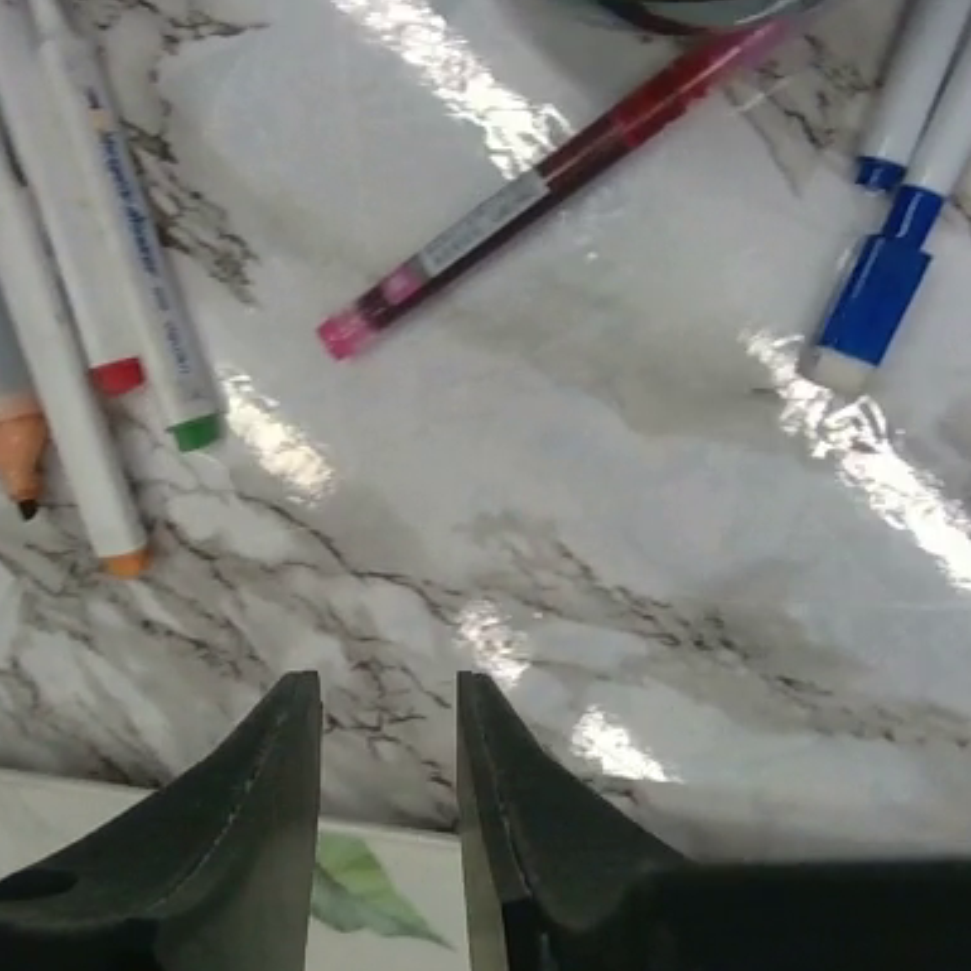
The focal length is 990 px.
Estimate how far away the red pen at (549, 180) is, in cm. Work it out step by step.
True size: about 10.7 cm
Opposite edges: (325, 344), (759, 28)
Size in the image = sqrt((759 - 325)^2 + (344 - 28)^2) = 537 px
Depth = focal length * true size / size in the image = 990 * 10.7 / 537 = 19.7 cm
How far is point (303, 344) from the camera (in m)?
0.229
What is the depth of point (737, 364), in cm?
21.0
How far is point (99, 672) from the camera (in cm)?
26.7
